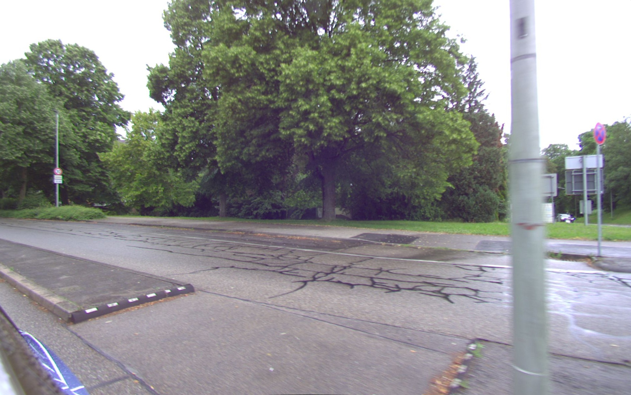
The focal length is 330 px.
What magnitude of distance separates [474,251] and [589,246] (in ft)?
11.0

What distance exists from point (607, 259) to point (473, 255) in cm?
294

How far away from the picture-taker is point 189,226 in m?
18.9

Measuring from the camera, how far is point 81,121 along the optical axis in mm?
36153

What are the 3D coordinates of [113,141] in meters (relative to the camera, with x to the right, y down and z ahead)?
(-22.77, -6.19, 37.79)

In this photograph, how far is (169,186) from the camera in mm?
35898

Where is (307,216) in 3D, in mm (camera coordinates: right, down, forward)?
(-273, 1985, 32864)

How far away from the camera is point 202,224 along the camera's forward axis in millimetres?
19913

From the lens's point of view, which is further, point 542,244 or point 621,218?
point 621,218

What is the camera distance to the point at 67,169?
33.4 meters

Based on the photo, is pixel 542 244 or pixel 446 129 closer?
pixel 542 244

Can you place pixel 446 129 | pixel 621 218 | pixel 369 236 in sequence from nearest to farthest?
pixel 446 129 → pixel 369 236 → pixel 621 218

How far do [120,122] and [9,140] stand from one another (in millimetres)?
13040

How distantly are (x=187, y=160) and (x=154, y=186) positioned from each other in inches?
567

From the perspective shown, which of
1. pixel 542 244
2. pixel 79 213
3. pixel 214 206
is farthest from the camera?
pixel 214 206

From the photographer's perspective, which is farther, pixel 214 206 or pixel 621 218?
pixel 621 218

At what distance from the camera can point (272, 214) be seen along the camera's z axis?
3419 cm

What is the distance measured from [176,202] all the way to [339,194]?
20.7m

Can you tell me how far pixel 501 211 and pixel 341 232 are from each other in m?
18.0

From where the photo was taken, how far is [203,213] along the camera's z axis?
41.1m

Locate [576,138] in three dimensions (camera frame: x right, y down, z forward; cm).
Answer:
(5650, -1188, 6961)

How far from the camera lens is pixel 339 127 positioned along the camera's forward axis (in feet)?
43.3

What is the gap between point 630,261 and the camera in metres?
7.66
